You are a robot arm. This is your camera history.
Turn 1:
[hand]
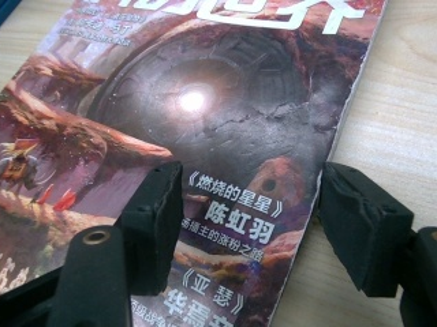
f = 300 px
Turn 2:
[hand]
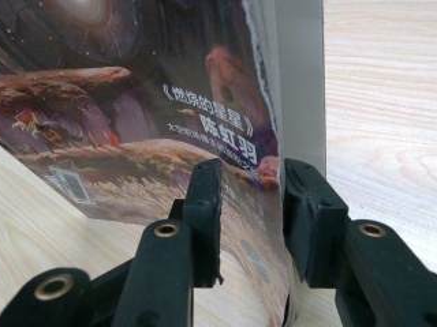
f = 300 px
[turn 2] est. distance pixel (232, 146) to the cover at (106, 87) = 54 millimetres.
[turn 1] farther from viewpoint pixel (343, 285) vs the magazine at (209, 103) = The magazine at (209, 103).
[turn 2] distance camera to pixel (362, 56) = 274 millimetres.
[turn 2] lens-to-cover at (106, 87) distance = 108 millimetres.
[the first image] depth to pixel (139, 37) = 158 millimetres.
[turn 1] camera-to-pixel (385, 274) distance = 65 millimetres.
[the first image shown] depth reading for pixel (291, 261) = 95 millimetres.
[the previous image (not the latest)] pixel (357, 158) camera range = 107 millimetres.
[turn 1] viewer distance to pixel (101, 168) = 128 millimetres.
